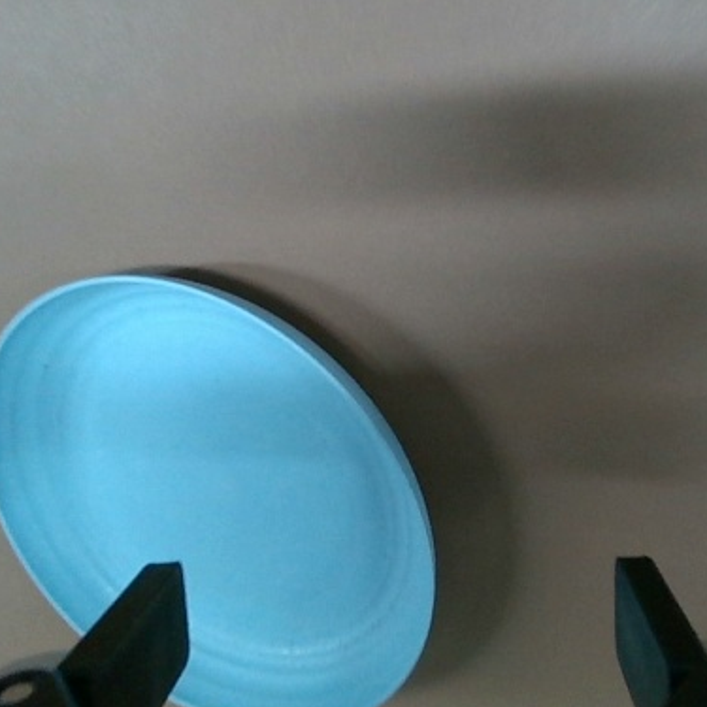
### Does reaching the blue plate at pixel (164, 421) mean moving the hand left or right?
left

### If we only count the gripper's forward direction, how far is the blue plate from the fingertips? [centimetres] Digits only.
12.5

